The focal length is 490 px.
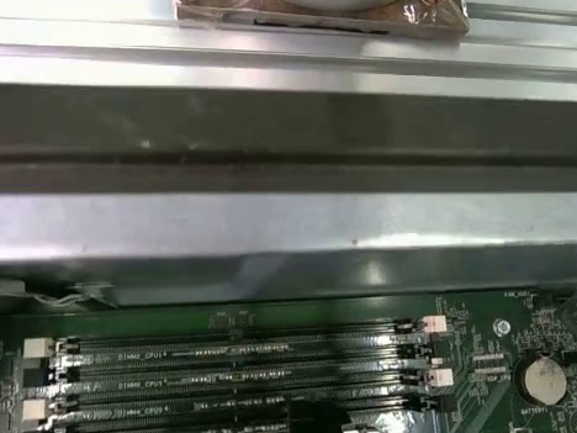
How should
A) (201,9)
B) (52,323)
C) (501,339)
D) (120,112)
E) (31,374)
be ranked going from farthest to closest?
(201,9)
(501,339)
(52,323)
(31,374)
(120,112)

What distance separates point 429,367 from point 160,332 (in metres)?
0.107

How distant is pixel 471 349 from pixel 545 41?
0.642ft

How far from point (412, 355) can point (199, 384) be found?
0.086m

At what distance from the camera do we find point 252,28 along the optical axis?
0.856 feet

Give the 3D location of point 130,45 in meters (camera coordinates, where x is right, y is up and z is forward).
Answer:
(-0.079, 0.086, 0.247)

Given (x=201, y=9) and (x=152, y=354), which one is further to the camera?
(x=201, y=9)

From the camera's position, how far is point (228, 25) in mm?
259

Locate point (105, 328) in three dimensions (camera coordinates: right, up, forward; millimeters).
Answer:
(-70, -43, 185)

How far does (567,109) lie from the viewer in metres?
0.063

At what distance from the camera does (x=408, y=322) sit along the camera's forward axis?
20.4 cm

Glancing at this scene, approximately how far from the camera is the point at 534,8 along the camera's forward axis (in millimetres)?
299

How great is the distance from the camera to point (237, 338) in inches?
7.58

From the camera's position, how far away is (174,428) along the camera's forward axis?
0.180 metres

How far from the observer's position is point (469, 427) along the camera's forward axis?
0.659ft

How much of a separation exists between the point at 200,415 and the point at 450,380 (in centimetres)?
9.7

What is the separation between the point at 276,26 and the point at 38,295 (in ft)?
0.600

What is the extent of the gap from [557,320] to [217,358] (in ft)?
0.508

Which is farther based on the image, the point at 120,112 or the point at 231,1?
the point at 231,1

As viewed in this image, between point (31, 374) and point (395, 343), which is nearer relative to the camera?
point (31, 374)

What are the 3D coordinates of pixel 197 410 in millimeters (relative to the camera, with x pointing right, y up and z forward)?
(-35, -74, 183)

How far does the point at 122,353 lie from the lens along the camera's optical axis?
0.183 meters

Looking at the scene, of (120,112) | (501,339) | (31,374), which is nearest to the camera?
(120,112)
